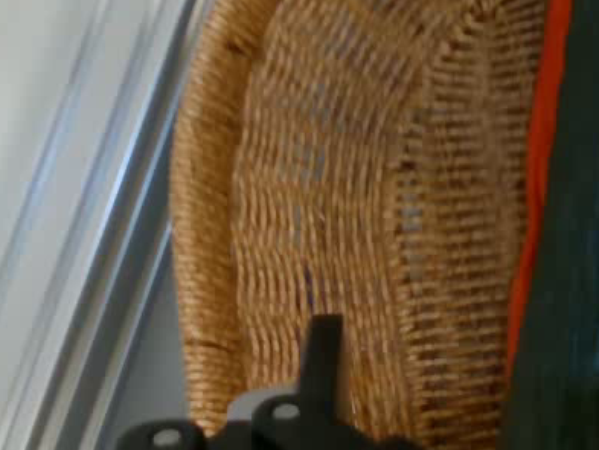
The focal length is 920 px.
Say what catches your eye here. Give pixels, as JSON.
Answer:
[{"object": "chili", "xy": [540, 167]}]

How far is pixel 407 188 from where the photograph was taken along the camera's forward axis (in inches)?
13.27

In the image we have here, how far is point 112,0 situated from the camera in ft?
1.490

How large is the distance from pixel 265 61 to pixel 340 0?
37 mm

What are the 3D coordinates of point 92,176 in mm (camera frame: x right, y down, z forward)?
(-96, -23, 439)

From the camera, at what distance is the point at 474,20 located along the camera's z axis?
330mm

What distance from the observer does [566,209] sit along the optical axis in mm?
229

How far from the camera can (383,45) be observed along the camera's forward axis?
0.335m

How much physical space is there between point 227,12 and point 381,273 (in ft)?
0.351

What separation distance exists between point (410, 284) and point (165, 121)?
0.168 metres

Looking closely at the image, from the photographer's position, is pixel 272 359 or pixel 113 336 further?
pixel 113 336

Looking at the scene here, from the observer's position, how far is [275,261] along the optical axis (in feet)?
1.047

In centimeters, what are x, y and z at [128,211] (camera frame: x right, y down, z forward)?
(-7.9, -0.7, 43.9)

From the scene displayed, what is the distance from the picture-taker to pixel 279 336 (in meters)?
0.314

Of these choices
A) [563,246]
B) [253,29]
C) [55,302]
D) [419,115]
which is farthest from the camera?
[55,302]

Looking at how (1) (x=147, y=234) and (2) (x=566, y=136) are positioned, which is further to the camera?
(1) (x=147, y=234)

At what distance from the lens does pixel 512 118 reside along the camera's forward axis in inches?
12.62

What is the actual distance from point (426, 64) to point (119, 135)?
16.3 centimetres
